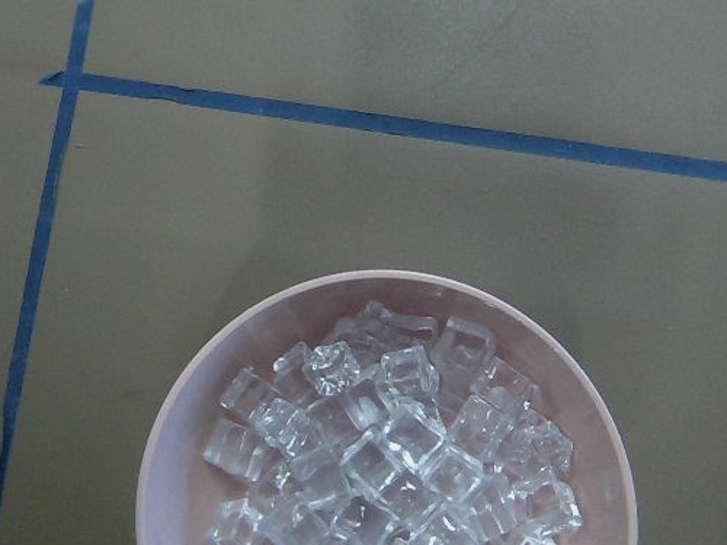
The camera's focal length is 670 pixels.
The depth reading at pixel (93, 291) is 0.39 m.
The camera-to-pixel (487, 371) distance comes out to 0.32 m.
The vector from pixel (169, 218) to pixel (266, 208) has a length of 0.06 m.
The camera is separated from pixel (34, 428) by 0.39 m.
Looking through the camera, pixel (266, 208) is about 0.38 m away.
